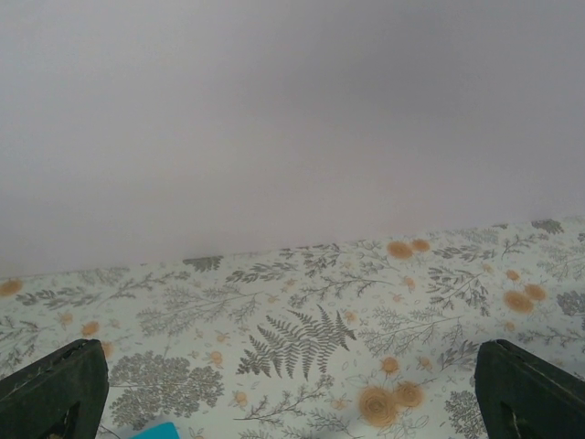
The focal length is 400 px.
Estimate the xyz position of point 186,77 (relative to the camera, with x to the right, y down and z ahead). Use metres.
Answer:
(-0.115, -0.153, 0.421)

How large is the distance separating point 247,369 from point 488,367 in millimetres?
412

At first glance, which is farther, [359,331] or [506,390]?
[359,331]

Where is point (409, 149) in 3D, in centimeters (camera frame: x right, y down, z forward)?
(16.3, -9.7, 55.3)

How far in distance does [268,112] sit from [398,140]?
186 millimetres

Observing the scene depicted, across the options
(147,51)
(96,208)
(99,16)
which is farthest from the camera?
(96,208)

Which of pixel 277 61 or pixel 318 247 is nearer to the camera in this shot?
pixel 277 61

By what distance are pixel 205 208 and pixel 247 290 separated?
0.13 m

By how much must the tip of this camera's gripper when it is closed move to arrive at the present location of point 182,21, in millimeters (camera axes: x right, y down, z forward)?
(-109, -229, 290)

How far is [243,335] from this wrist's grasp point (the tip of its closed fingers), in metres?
0.42

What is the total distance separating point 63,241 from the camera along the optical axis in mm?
520

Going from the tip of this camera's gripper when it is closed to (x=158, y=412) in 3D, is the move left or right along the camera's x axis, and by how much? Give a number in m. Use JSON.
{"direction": "left", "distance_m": 0.143}

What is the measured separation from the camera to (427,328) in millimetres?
527

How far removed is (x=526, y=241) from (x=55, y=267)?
0.75 metres

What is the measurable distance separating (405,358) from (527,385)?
0.45 metres

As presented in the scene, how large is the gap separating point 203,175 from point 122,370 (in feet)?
0.82

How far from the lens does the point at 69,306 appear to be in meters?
0.51

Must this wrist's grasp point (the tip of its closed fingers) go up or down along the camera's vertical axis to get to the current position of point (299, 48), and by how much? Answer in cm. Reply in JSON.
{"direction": "up", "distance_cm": 22.0}

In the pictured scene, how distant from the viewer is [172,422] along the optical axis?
16.22 inches

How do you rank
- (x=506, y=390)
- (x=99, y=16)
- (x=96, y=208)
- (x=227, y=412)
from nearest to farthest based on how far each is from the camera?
(x=506, y=390) → (x=99, y=16) → (x=227, y=412) → (x=96, y=208)

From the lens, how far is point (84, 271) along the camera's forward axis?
0.56m

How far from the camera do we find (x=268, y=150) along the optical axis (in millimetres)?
503

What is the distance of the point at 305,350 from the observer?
1.601 feet

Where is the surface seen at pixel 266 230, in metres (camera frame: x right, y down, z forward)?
(-0.039, 0.016, 0.590)

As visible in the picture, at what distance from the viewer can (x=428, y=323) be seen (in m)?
0.53

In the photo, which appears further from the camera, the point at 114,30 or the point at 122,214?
the point at 122,214

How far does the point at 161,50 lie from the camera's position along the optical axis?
0.40 metres
